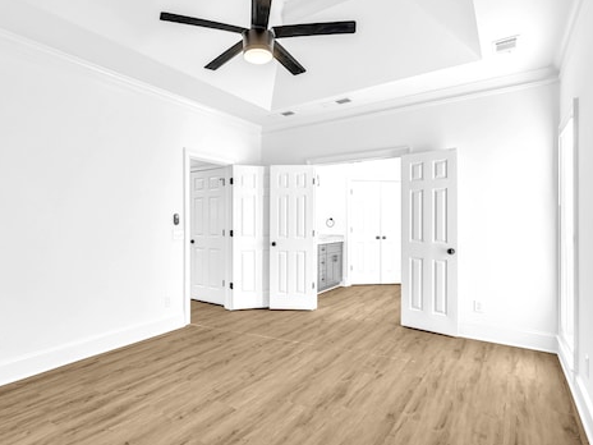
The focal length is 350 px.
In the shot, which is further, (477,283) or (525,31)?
(477,283)

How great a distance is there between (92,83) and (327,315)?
403 centimetres

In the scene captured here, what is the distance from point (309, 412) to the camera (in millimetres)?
2476

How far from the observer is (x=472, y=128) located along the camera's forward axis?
14.0 feet

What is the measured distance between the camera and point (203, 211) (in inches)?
219

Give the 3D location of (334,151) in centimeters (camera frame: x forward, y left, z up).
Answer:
(521, -52, 104)

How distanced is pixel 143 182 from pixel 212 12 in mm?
1896

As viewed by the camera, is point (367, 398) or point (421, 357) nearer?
point (367, 398)

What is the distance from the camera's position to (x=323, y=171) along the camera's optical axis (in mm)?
7398

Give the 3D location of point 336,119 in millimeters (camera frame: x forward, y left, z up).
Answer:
(5164, -556, 1495)

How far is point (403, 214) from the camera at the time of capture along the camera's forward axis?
4631 millimetres

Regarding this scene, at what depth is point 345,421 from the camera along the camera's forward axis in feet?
7.84

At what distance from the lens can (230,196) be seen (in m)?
5.20

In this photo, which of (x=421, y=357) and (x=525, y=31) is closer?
(x=525, y=31)

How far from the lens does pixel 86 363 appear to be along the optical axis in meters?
3.12

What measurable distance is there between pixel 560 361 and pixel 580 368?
105 cm

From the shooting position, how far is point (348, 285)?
728 cm

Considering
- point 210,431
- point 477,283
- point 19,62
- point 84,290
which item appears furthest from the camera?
point 477,283

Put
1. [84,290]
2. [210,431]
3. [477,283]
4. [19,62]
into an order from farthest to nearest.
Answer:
1. [477,283]
2. [84,290]
3. [19,62]
4. [210,431]

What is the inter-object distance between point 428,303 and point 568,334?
4.12ft

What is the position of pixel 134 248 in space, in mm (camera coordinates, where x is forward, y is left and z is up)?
(3754, 1805, -290)

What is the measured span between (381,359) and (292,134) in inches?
139

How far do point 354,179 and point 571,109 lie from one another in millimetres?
4672
